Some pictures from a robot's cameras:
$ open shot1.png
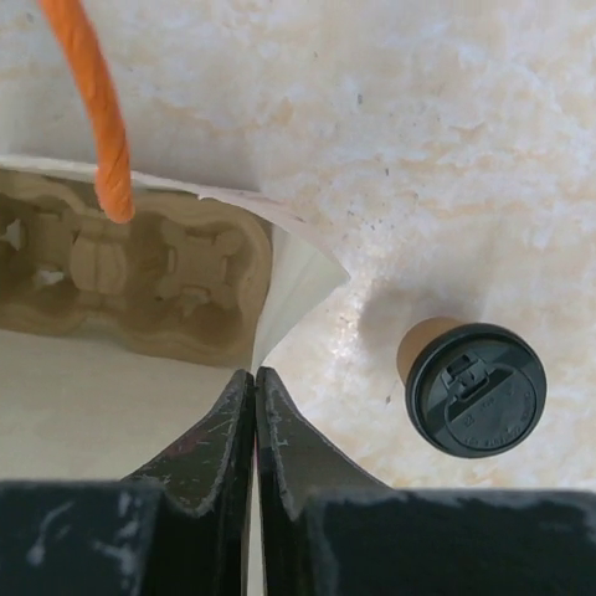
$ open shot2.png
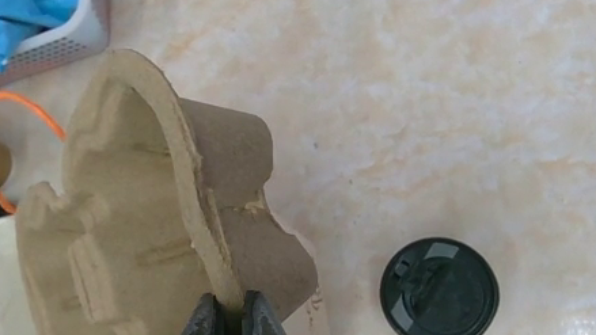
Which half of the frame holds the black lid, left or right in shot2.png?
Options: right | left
right
